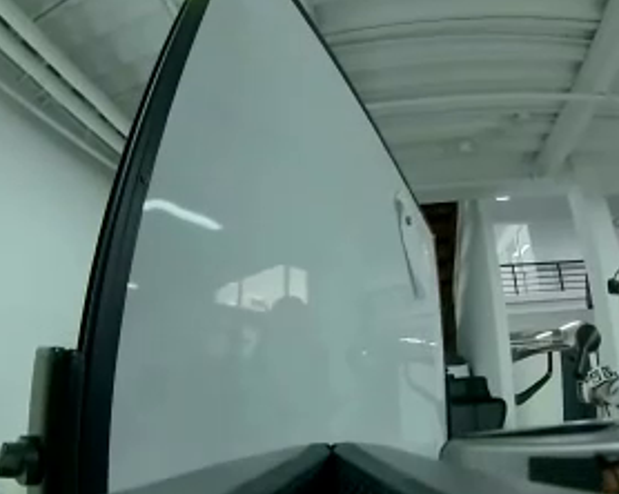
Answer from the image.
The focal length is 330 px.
Measured from the camera, the surface at (477,234) sits behind the surface at (232,239) by 2.39 metres.
The surface at (506,141) and the surface at (464,372) sit about 2.03 metres from each other.
In camera coordinates, the surface at (519,299) has a depth of 4.27 metres.
The surface at (506,141) is at a depth of 2.33 metres.
Of the surface at (464,372) and the surface at (388,110), the camera is closer to the surface at (388,110).
